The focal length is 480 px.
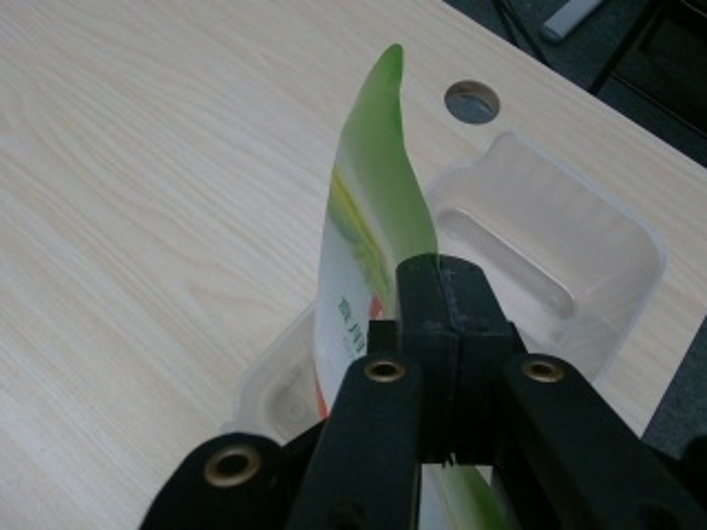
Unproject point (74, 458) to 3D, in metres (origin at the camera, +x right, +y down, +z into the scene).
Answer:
(-0.167, 0.116, 0.301)

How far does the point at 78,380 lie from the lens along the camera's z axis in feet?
1.046

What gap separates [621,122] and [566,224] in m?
0.174

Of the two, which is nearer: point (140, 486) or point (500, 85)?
point (140, 486)

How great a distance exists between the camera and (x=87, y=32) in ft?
1.424

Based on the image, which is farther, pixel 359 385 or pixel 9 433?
pixel 9 433

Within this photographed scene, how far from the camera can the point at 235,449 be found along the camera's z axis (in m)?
0.064

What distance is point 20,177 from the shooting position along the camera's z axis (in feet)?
1.237

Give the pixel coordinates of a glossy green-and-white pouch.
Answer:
(367, 221)

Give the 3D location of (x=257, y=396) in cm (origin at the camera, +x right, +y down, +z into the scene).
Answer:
(-6.1, 8.5, 31.7)

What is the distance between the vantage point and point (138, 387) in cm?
31.7

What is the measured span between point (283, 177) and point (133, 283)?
5.20 inches

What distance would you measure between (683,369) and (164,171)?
1.098 meters

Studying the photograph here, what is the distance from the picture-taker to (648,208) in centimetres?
37.6

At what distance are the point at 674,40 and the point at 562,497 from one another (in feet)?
5.559

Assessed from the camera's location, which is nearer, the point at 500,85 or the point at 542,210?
the point at 542,210

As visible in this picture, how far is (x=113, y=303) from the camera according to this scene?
0.339 m

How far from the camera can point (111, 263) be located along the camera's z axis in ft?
1.151
